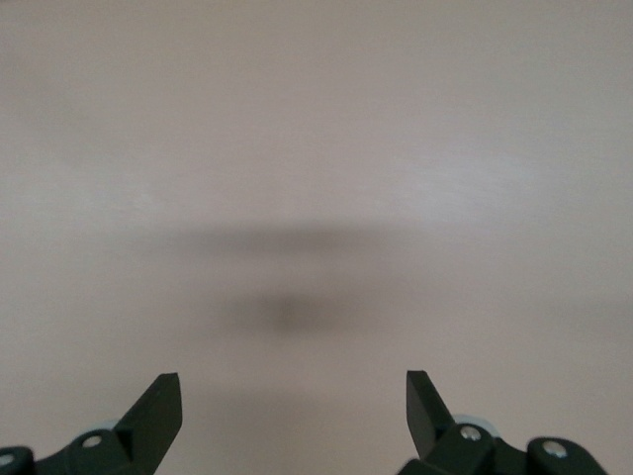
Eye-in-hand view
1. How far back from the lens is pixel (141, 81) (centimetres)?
42.4 centimetres
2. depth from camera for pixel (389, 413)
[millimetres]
399 millimetres
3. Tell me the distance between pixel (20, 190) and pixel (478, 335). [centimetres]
54.9 centimetres
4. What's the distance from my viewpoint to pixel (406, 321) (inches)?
15.4 inches
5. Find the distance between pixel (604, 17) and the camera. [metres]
0.342 metres
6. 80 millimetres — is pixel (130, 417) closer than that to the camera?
no
